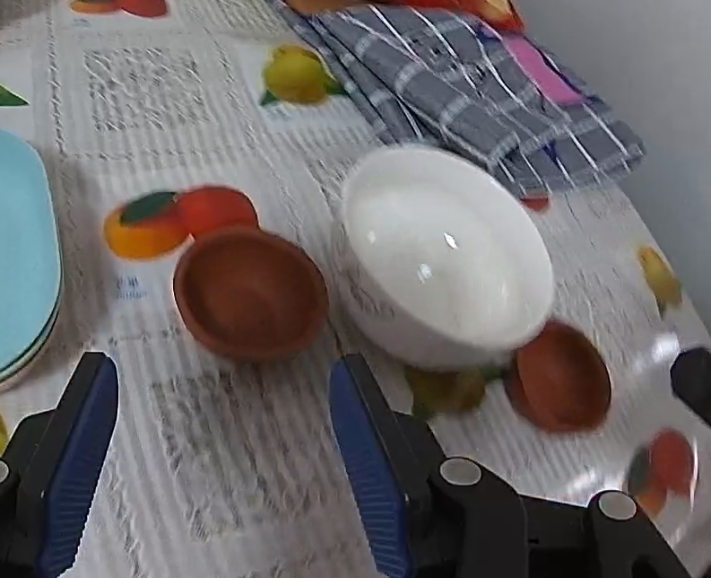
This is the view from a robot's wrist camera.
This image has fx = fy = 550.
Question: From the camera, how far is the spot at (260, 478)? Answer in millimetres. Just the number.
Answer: 231

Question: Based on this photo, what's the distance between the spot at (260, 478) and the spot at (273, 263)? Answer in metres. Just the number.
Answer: 0.104

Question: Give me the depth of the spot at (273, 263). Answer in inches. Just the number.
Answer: 10.7

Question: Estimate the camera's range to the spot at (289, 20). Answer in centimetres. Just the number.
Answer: 43.8

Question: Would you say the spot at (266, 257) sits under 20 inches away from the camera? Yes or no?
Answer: Yes.

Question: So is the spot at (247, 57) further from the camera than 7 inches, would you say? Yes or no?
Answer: Yes.

